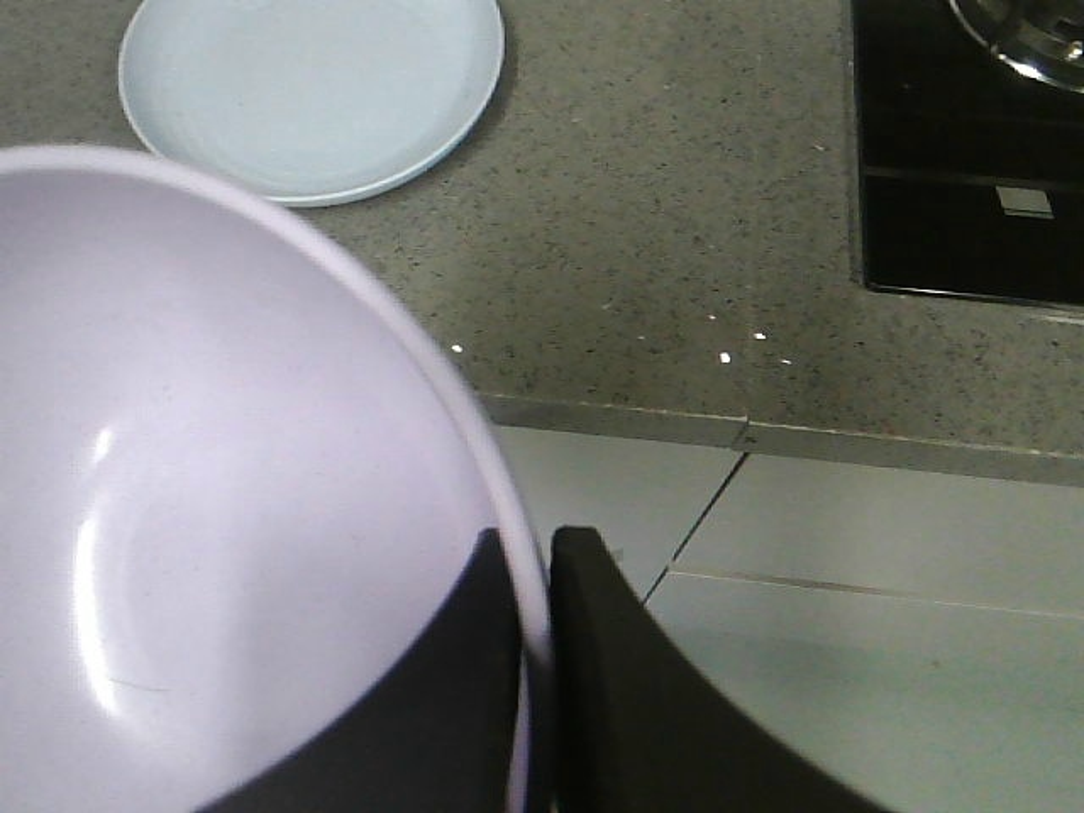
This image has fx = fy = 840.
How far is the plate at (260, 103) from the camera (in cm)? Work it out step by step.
Physical size: about 20.6 cm
Edge pixels: (122, 103), (486, 103)
Size in the image = 486 - 122 = 364 px
Distance from the camera = focal length * physical size / size in the image = 840 * 20.6 / 364 = 47.5 cm
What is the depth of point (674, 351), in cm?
43.8
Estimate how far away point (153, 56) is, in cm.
51.3
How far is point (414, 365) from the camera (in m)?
0.132
